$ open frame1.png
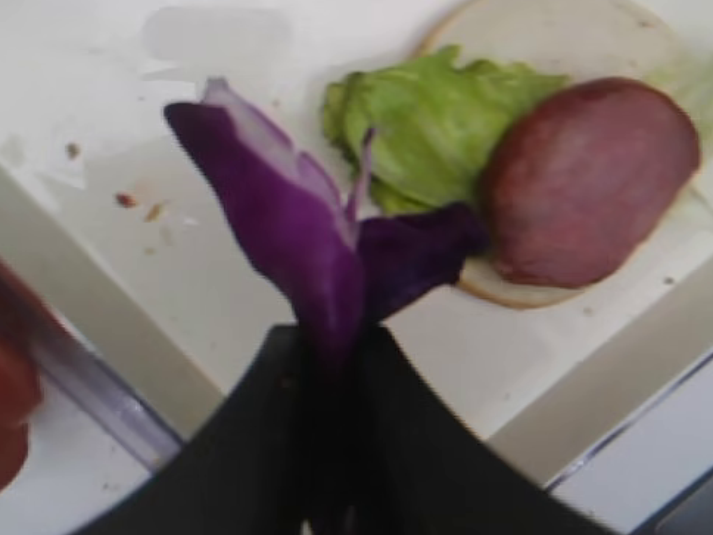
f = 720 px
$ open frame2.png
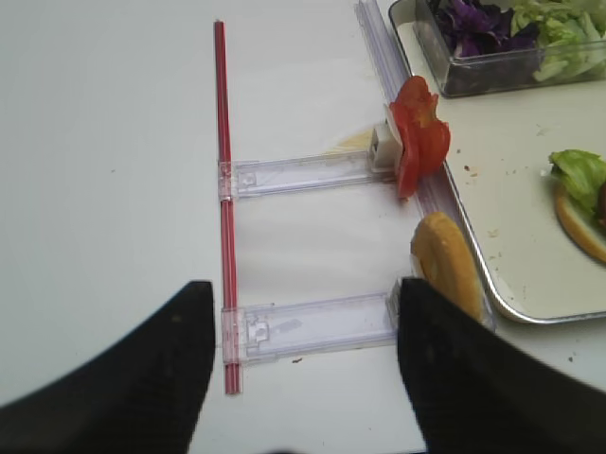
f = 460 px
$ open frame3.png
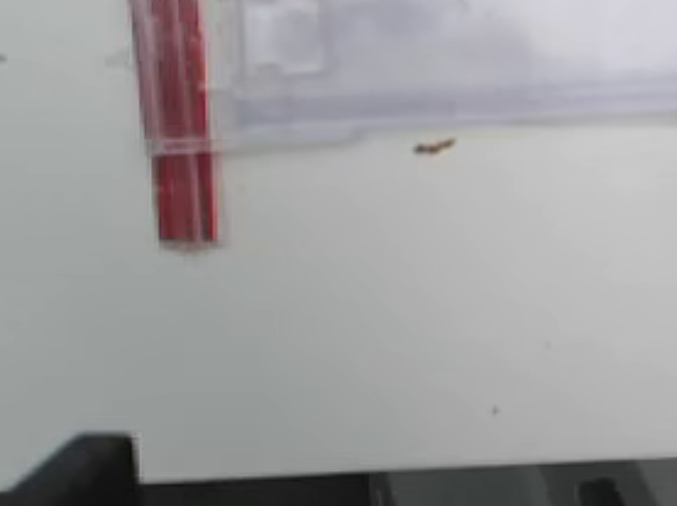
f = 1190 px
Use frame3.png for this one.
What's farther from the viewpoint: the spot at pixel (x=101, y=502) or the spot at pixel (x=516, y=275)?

the spot at pixel (x=516, y=275)

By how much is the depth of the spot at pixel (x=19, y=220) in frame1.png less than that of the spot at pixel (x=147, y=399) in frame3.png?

3.8 centimetres

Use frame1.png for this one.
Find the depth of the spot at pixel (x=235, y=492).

7.1 centimetres

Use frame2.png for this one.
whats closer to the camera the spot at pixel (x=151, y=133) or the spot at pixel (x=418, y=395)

the spot at pixel (x=418, y=395)

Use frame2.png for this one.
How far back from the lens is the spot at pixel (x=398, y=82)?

46.7 centimetres

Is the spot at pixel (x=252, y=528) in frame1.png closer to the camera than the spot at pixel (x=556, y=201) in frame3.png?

yes

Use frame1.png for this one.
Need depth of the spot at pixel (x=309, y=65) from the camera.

19.7 centimetres

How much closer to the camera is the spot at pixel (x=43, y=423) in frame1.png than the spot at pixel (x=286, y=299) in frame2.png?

12.7 centimetres

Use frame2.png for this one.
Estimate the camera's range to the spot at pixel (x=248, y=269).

35.9 centimetres

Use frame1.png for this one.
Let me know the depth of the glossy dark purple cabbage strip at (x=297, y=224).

11.1 centimetres

